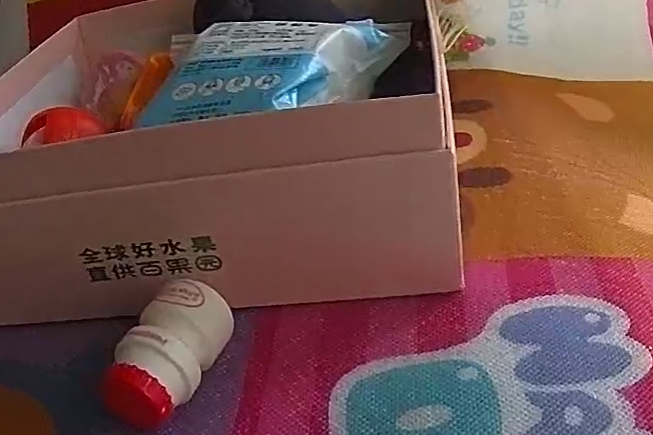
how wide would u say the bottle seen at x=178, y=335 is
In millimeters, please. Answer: About 24mm, judging by the image.
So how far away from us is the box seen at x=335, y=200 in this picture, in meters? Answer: Close to 0.220m.
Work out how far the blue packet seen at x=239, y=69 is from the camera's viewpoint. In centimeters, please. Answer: Depth: 24.2cm.
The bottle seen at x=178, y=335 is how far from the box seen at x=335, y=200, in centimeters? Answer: 6.1cm or so.
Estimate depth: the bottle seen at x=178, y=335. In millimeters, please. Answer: About 207mm.
